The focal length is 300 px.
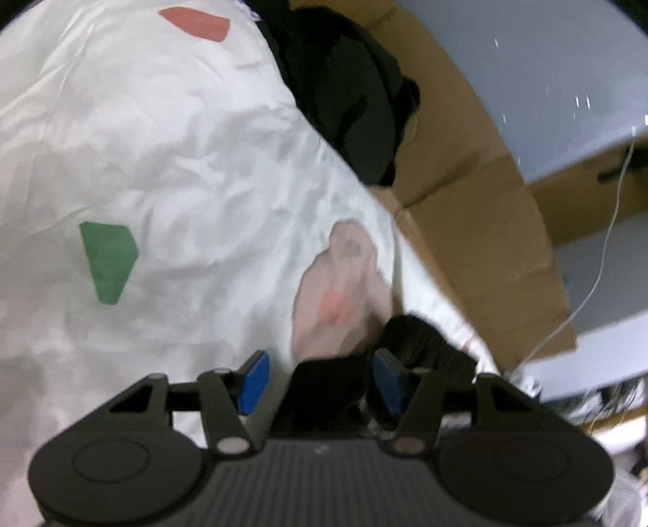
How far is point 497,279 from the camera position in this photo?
1.585 feet

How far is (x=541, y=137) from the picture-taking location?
1.158ft

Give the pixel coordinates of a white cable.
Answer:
(599, 277)

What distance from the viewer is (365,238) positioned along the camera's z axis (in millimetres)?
334

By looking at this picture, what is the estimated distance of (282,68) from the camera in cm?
30.0

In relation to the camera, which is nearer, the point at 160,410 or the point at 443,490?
the point at 443,490

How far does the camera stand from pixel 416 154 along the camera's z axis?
438 millimetres

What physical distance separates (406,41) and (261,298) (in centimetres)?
43.7

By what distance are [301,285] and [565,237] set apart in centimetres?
82.2

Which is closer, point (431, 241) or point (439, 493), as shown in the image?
point (439, 493)

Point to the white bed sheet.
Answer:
(182, 162)

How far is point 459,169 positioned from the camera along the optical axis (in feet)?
1.367

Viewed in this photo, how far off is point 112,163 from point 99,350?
125 mm

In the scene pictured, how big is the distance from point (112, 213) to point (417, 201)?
1.499 feet

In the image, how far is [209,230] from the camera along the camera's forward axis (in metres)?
0.207

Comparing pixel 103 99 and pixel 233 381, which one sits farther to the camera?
pixel 103 99

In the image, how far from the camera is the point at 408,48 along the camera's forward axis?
334mm

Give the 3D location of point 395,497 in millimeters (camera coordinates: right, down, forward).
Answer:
(14, 38, 44)

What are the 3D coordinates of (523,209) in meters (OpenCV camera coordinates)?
(0.326, -0.127, 0.390)

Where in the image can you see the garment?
[328, 389]
